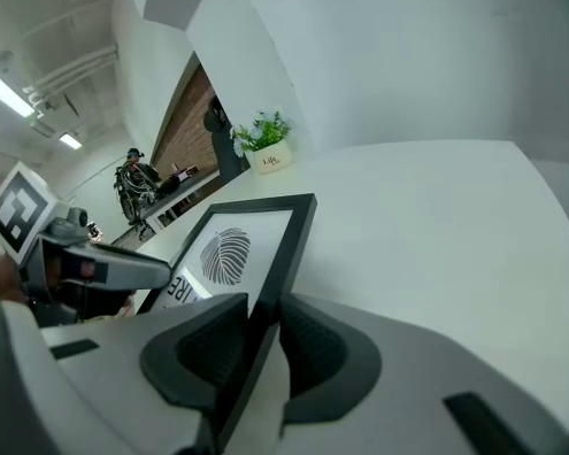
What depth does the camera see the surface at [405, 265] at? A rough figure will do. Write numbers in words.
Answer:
Six inches
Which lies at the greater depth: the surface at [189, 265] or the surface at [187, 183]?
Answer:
The surface at [187, 183]
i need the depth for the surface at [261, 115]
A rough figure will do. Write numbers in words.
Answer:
Seventeen inches
